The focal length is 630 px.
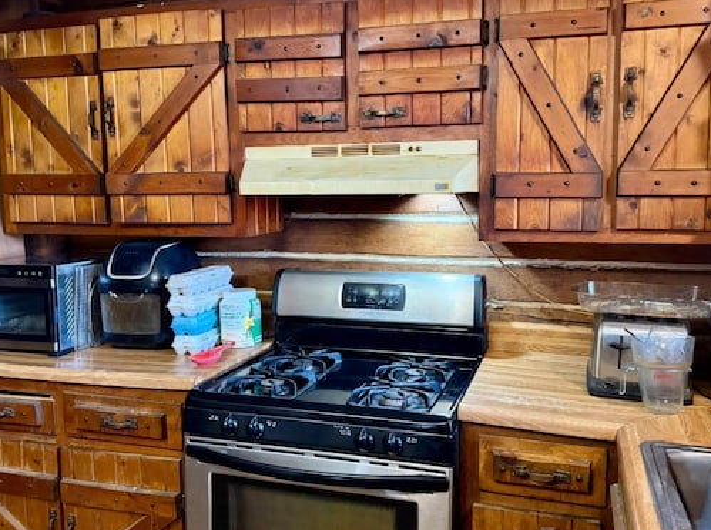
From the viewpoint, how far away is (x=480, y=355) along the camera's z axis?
2.18 metres

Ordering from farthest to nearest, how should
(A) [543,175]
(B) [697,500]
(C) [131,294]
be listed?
1. (C) [131,294]
2. (A) [543,175]
3. (B) [697,500]

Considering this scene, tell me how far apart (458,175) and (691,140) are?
0.65 meters

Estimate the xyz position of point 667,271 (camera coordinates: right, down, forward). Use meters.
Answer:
(1.02, 0.02, 2.06)

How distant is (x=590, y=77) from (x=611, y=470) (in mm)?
1074

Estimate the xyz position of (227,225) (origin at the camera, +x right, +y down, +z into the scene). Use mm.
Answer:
(-444, -136, 2189)

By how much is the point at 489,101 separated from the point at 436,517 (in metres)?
1.19

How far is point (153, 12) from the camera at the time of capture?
85.3 inches

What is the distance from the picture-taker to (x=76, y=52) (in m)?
2.26

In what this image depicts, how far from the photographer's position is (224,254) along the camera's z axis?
8.48 feet

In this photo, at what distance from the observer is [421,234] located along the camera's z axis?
2319 millimetres

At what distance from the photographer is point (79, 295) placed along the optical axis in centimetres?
235

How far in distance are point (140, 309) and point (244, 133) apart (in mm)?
751

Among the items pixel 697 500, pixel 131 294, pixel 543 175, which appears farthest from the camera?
pixel 131 294

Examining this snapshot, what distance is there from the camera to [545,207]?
1.87 m

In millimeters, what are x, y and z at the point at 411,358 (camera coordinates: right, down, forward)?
(198, 330, 2248)

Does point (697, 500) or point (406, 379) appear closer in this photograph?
point (697, 500)

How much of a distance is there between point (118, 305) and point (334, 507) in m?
1.10

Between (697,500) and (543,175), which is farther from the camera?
(543,175)

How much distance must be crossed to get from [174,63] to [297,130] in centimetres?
49

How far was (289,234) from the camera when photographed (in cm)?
249

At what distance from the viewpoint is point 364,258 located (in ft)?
7.89
